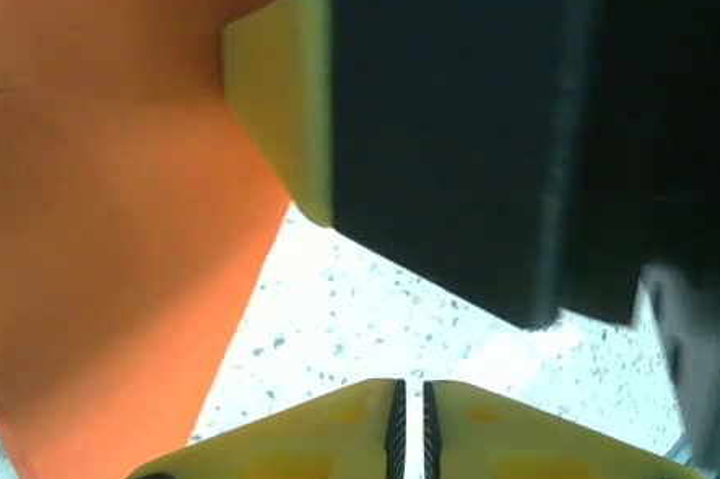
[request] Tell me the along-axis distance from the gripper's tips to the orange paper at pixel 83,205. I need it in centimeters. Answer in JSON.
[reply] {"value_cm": 2.3}
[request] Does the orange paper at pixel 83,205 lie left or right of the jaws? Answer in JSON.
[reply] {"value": "left"}
